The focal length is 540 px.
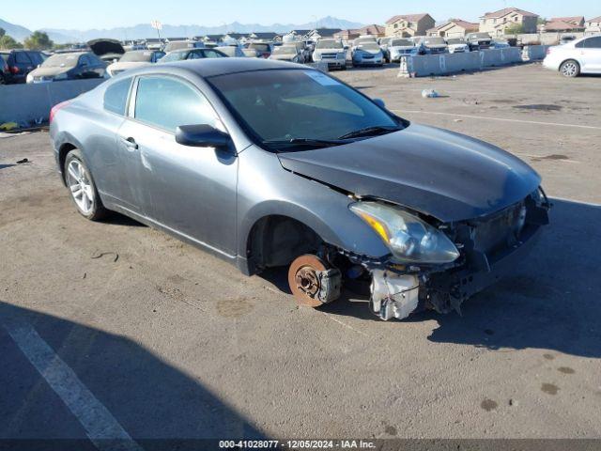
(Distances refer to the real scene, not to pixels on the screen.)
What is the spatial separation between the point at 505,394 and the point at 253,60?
348 centimetres

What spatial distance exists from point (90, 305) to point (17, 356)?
0.70 m

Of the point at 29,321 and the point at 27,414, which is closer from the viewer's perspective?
the point at 27,414

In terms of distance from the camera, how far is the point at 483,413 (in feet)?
9.02

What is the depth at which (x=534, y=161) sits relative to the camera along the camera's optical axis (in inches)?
306

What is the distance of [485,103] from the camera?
559 inches

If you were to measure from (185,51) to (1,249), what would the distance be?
553 inches

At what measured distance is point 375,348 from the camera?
3.34 meters

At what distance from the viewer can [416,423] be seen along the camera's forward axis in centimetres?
270

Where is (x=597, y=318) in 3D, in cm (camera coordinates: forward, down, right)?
(355, 61, 197)

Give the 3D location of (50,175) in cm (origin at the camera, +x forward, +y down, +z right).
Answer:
(783, -73, -366)

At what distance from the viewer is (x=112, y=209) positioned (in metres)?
5.21

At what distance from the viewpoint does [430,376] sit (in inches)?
120

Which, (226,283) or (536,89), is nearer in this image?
(226,283)

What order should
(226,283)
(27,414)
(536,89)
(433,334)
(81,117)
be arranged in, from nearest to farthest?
1. (27,414)
2. (433,334)
3. (226,283)
4. (81,117)
5. (536,89)

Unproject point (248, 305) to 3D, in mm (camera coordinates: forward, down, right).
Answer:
(3877, 581, -377)

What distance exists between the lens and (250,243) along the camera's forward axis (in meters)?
3.79

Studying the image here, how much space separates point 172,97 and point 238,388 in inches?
99.5

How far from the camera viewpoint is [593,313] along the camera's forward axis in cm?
361

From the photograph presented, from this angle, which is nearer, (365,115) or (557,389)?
(557,389)

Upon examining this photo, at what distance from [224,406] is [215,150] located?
1826 millimetres

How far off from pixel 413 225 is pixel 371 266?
1.14 feet

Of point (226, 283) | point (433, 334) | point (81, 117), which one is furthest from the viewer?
point (81, 117)
